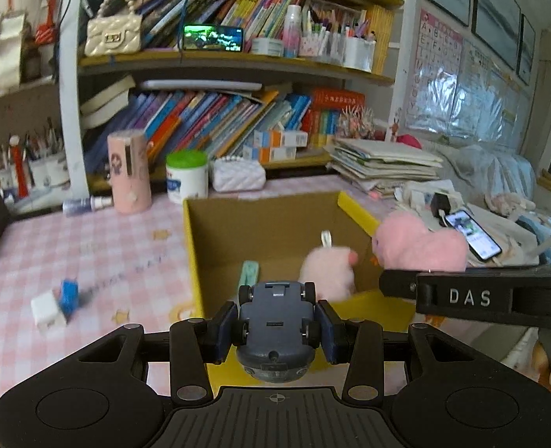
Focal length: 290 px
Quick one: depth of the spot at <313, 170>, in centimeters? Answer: 89.5
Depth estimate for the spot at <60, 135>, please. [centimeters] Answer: 64.9
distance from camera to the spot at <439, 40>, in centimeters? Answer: 122.0
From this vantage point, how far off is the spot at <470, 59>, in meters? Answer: 1.405
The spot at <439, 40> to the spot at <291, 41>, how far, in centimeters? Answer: 115.9
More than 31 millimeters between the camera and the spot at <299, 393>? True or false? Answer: true
